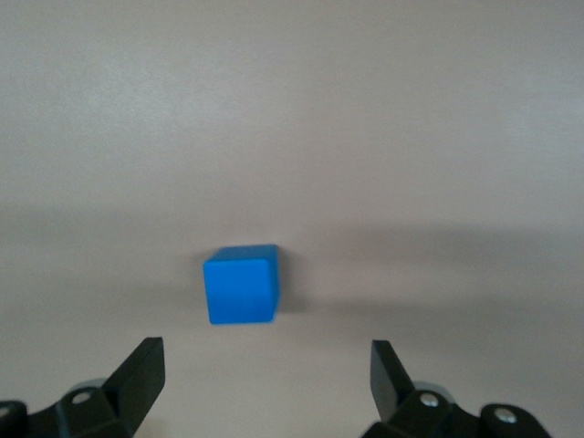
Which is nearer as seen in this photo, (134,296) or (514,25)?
(514,25)

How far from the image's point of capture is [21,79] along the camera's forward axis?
11.51 inches

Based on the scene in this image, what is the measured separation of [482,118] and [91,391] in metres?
0.300

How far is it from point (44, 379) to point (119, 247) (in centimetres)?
15.6

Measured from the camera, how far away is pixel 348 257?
29.9 cm

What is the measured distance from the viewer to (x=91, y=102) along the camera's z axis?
292mm

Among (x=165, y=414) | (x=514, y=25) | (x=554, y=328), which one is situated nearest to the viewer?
(x=514, y=25)

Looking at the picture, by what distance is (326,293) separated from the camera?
0.305m

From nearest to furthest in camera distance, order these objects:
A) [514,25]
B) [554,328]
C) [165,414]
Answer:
[514,25]
[554,328]
[165,414]

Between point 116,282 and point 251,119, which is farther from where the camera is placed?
point 116,282

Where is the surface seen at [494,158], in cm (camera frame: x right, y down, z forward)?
(15.9, -4.9, 27.9)

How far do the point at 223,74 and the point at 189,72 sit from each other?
0.028 m

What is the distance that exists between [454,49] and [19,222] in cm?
39.4

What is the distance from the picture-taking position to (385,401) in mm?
124

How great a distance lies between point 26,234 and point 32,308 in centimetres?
7.0

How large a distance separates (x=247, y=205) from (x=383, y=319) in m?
0.153

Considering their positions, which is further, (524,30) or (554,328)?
(554,328)

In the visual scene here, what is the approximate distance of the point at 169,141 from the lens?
293mm

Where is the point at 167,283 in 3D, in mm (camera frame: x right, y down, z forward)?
(-113, 56, 312)

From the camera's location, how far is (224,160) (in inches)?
11.52

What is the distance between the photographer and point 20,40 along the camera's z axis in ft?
0.943

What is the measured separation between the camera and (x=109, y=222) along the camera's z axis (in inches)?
12.08

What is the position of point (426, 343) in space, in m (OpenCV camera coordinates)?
(0.115, 0.107, 0.306)
